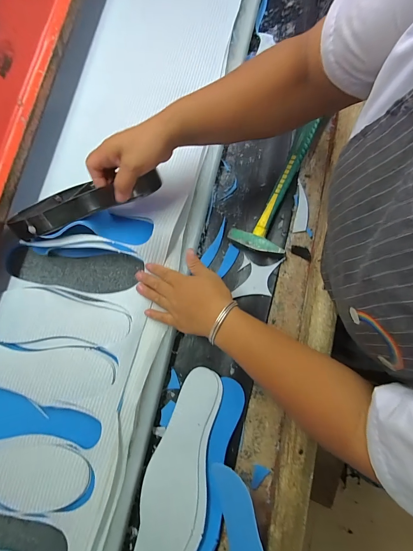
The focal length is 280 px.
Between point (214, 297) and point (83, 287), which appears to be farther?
point (83, 287)

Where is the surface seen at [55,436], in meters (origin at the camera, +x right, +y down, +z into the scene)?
(-0.232, 0.248, 0.412)

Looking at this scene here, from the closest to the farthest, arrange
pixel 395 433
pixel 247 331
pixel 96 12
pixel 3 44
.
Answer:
pixel 395 433 → pixel 247 331 → pixel 3 44 → pixel 96 12

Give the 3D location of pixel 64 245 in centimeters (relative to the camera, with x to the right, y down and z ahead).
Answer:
(-22.8, -4.6, 43.8)

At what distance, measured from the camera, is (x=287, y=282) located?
0.450m

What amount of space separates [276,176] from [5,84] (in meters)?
0.452

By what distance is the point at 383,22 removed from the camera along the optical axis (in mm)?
234

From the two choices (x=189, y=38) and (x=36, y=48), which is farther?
(x=189, y=38)

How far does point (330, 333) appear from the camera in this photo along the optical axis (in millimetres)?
387

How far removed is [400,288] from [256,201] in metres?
0.334

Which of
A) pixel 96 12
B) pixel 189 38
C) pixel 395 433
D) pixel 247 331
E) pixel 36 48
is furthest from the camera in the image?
pixel 189 38

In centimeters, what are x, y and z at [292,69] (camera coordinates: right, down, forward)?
(10.1, -24.2, 33.5)

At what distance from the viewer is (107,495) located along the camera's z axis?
0.376 meters

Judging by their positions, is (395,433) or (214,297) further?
(214,297)

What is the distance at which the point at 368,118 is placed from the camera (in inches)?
9.99

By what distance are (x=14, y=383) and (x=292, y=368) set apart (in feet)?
1.377

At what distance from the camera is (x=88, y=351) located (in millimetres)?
429

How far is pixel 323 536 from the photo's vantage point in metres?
1.143

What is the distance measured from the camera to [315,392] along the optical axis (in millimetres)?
308

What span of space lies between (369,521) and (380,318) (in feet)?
4.884

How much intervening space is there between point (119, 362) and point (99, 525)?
0.724 ft

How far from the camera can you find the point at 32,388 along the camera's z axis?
1.372 ft

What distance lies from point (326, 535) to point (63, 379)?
1.399 meters
